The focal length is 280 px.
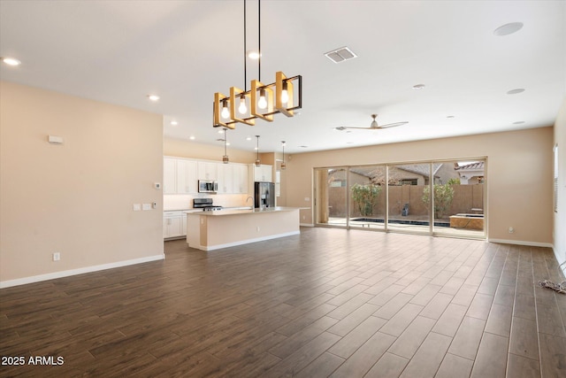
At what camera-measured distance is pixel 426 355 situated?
2.35 m

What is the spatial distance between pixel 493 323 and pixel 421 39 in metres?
3.07

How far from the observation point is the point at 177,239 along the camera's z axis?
8312mm

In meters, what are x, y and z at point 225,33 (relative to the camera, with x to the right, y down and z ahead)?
(-0.60, -1.62, 2.94)

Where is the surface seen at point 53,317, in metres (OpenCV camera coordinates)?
(-2.52, 1.41, 3.11)

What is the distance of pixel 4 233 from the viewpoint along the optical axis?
13.4ft

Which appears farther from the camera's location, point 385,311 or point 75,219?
point 75,219

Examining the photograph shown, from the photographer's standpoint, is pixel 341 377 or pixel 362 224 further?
pixel 362 224

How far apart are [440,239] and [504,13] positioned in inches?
266

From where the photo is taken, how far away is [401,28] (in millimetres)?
2820

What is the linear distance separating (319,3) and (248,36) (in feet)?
2.86

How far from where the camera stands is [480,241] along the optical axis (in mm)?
7730

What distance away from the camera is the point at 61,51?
130 inches

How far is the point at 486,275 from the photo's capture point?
4586mm

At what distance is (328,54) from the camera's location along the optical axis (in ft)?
11.0

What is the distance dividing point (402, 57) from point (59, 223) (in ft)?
18.5

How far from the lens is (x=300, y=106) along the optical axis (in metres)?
2.27

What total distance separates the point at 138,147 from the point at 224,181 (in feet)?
14.1

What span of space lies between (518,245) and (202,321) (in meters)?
7.99

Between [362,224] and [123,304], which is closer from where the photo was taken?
[123,304]

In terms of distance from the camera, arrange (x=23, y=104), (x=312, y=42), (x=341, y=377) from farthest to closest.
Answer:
(x=23, y=104) → (x=312, y=42) → (x=341, y=377)

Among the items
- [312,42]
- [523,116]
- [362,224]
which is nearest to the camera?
[312,42]

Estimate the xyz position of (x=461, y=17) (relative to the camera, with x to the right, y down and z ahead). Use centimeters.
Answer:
(165, -159, 262)
